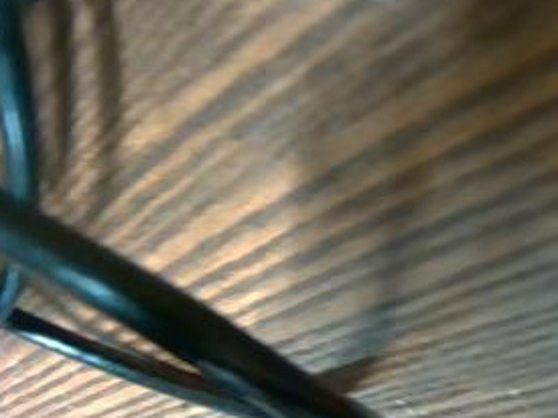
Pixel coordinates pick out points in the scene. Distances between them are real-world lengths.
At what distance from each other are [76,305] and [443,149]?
9.1 cm

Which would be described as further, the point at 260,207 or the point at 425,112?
the point at 260,207

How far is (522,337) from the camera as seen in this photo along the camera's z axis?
0.087 meters

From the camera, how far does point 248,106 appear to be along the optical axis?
0.091m

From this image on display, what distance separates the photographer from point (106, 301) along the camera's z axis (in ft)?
0.224

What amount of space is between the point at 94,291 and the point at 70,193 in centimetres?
5.8

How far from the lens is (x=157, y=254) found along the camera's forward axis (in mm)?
119

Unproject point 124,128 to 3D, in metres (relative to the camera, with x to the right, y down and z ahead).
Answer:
(-0.023, -0.012, 0.106)

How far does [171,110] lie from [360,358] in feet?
0.158

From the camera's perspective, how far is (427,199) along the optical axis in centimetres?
8.4

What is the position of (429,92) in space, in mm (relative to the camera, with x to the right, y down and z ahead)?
(18, -14, 76)

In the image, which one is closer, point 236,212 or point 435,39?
point 435,39

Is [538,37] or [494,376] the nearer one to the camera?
[538,37]

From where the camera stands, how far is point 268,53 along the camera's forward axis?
85mm

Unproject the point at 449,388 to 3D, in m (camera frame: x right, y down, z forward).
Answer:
(0.027, 0.028, 0.099)

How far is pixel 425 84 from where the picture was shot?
0.076m

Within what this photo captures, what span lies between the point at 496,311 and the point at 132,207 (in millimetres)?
62

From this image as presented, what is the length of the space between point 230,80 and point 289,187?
1.7cm

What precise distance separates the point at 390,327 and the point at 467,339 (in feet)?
0.040

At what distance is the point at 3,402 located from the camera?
18.7cm

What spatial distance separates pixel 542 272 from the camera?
80 mm
